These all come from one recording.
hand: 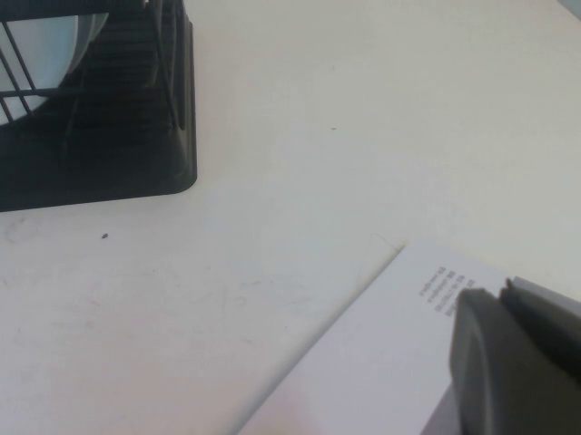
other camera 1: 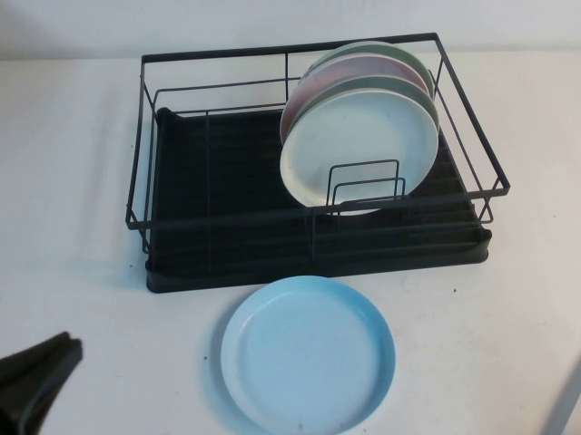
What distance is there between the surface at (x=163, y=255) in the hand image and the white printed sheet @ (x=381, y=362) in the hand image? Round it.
Around 14 centimetres
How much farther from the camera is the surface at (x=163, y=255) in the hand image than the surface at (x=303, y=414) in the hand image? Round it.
Around 9 centimetres
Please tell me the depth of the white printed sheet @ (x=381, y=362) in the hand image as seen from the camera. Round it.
Around 25 centimetres
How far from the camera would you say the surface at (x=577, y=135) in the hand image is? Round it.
Around 40 centimetres
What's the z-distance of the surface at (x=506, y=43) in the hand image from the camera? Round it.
Around 50 centimetres
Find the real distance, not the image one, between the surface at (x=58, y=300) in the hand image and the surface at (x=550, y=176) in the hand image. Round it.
Around 31 centimetres
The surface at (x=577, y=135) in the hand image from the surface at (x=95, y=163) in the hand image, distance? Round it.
Around 34 centimetres
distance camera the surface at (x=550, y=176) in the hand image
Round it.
Around 36 centimetres
